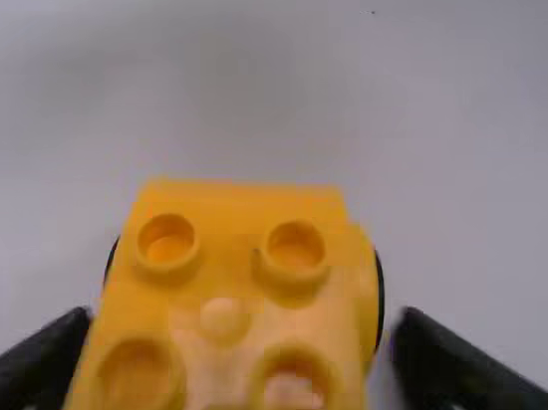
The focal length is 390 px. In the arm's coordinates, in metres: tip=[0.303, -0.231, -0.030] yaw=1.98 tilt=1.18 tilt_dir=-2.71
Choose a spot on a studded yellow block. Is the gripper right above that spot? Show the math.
Studded yellow block: pixel (237, 317)
Spot straight below the gripper: (242, 330)
Error right in the image ≈ 0.001 m
Error up in the image ≈ -0.009 m, after correcting for the viewing angle (in raw pixels, the point is above the landing spot)
Image right, in the arm's axes = (cos(yaw), sin(yaw)) = (cos(1.98), sin(1.98)) = (-0.398, 0.917)
Image up, in the arm's axes = (-sin(yaw), cos(yaw)) = (-0.917, -0.398)
Move = error right × image right + error up × image up = 0.001 × (-0.398, 0.917) + (-0.009) × (-0.917, -0.398) = (0.008, 0.004) m
Target = tip + move = (0.303, -0.231) + (0.008, 0.004) = (0.311, -0.227) m
Distance to move = √(0.008² + 0.004²) = 0.009 m
Lined up (within 0.02 m)? 0.009 < 0.02, so yes
